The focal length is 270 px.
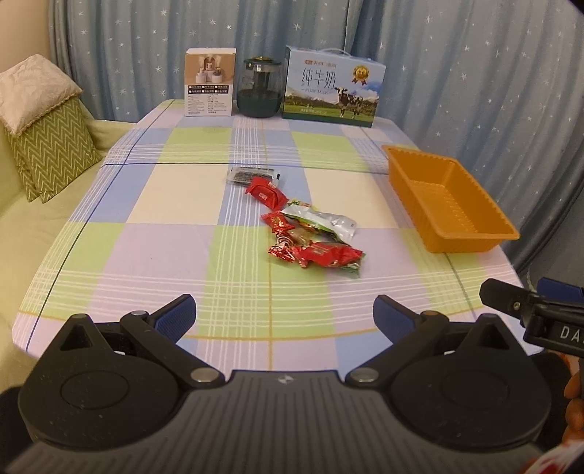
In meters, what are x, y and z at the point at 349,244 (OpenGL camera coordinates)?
(0.091, -0.019, -0.384)

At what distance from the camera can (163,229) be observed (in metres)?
0.37

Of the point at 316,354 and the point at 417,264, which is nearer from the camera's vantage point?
the point at 316,354

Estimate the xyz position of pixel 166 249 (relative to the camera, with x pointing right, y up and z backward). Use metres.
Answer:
(-0.159, -0.024, -0.342)

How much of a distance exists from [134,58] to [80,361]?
1.37 m

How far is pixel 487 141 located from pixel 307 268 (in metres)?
1.07

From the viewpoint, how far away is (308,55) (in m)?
0.60

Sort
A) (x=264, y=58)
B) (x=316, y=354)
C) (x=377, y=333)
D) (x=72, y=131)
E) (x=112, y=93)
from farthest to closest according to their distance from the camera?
(x=112, y=93) > (x=72, y=131) > (x=264, y=58) > (x=377, y=333) > (x=316, y=354)

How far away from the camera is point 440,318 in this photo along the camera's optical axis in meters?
0.08

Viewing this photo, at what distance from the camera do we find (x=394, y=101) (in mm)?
860

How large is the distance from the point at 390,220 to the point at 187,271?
33.4 centimetres

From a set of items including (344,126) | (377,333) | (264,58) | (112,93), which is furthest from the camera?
(112,93)

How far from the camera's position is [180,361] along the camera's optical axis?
0.06m

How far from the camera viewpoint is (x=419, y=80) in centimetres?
77.4

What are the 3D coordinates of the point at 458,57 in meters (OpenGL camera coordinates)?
(0.609, 0.610, -0.665)

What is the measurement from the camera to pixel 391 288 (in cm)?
33.8

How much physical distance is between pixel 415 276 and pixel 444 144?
0.80 meters

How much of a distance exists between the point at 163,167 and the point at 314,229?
12.42 inches

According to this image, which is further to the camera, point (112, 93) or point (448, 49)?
point (112, 93)

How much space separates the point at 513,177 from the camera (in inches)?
34.22

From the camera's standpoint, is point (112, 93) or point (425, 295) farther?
point (112, 93)

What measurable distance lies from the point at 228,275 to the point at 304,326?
111 millimetres

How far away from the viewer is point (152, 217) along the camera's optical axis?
1.256 ft
